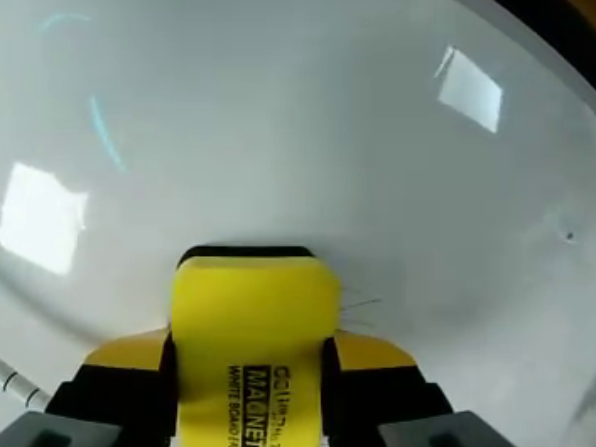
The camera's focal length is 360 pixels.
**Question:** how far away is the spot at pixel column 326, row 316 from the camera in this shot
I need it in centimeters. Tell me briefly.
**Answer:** Roughly 10.1 centimetres from the viewpoint.

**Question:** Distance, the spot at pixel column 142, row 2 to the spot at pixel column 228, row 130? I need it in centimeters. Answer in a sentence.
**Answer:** I get 6.0 centimetres.

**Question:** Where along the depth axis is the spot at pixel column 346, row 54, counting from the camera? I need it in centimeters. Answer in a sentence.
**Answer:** I'd say 12.2 centimetres.

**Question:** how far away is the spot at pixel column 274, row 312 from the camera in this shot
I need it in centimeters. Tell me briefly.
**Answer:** Looks like 9.8 centimetres.

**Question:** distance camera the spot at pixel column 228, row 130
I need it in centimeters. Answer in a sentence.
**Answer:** The depth is 11.6 centimetres.

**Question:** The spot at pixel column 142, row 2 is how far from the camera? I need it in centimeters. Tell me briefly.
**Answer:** Roughly 10.2 centimetres.

